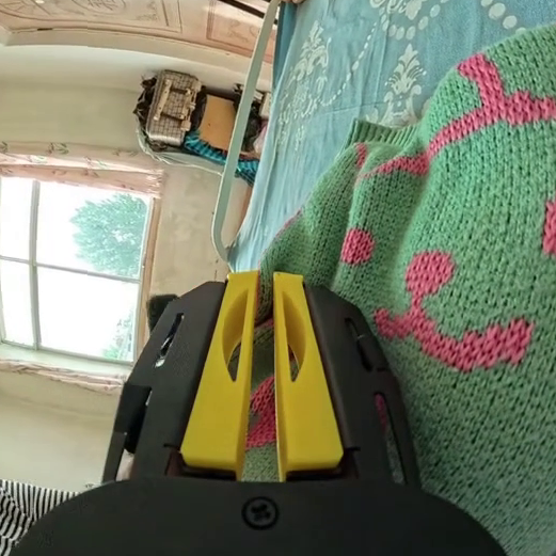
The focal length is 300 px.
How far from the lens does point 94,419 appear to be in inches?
150.08

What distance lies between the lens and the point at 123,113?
272.2 centimetres

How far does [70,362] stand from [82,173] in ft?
9.259

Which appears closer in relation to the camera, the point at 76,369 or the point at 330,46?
the point at 330,46

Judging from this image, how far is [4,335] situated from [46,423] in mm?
1568

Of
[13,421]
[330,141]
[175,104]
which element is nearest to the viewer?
[330,141]

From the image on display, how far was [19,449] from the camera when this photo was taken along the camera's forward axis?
2.840 meters

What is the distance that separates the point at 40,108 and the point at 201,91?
203.6 cm

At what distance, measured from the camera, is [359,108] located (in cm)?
43.7

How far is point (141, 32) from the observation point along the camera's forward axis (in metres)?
1.546

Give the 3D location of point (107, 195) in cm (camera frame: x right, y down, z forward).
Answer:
(-206.2, -100.5, 318.1)

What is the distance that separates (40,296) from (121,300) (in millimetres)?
1291

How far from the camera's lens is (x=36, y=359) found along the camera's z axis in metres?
3.596

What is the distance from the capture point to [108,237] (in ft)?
11.124

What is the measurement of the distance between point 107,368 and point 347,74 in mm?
4726

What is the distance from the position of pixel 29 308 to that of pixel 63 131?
263.0cm

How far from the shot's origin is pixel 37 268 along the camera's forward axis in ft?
10.823

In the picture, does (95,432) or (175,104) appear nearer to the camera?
(175,104)

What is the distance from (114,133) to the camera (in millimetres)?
2782

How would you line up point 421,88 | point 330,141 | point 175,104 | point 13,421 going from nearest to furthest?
point 421,88, point 330,141, point 175,104, point 13,421

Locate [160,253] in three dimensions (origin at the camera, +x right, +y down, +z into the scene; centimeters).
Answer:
(-143.4, -30.4, 346.5)

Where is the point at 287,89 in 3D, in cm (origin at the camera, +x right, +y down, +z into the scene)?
(3.5, -57.7, 81.0)

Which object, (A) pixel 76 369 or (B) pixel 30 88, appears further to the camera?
(A) pixel 76 369
